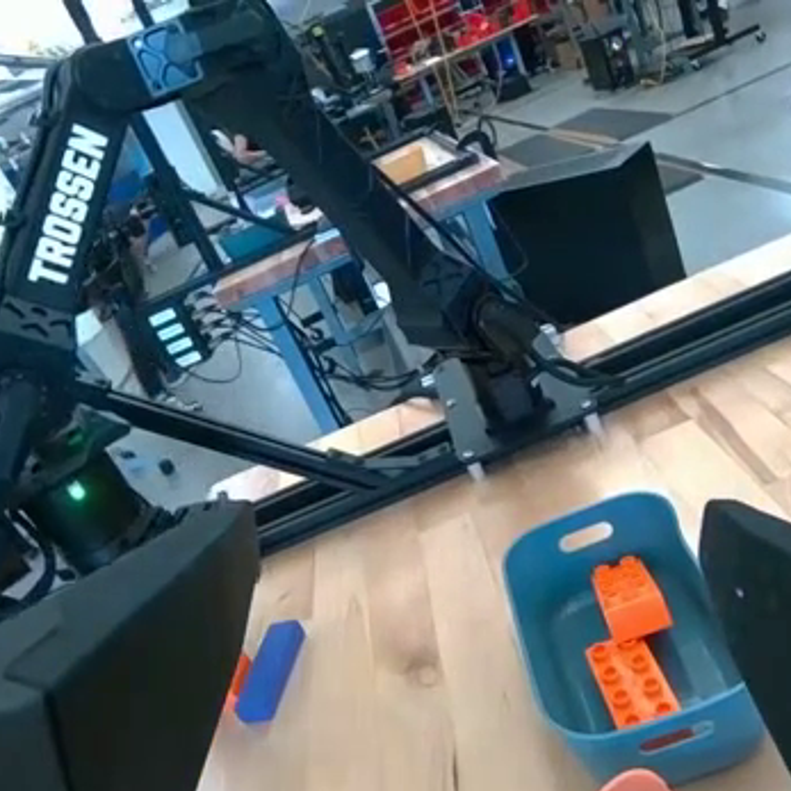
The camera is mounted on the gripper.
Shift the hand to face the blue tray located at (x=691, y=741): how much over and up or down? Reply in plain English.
Depth aside, aligning with the blue tray located at (x=691, y=741) needs a move of 10.6 centimeters to the right and 19.0 centimeters down.
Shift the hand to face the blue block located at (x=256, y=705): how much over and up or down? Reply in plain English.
Depth aside, aligning with the blue block located at (x=256, y=705) needs a move of 11.9 centimeters to the left and 30.3 centimeters down.
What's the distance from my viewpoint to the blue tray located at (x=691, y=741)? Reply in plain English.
The blue tray located at (x=691, y=741) is at a depth of 31.1 centimeters.
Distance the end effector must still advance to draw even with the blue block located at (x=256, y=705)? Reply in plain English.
Measured along the approach axis, the fingertips are short of the blue block located at (x=256, y=705) by 28.7 centimeters.
